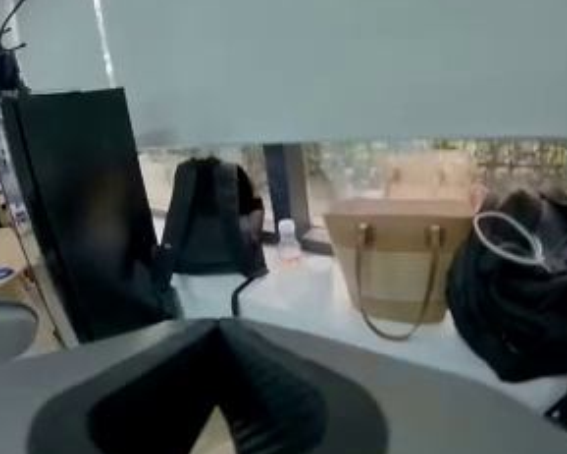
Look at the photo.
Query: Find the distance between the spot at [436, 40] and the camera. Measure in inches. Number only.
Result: 20.1
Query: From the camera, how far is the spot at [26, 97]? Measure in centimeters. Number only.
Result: 52.0
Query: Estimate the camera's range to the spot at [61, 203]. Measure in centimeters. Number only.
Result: 67.0
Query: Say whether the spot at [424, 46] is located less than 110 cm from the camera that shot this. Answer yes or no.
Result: Yes.
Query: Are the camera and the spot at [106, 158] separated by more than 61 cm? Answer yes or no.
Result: Yes.
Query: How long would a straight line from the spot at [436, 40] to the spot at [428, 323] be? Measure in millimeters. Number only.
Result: 614
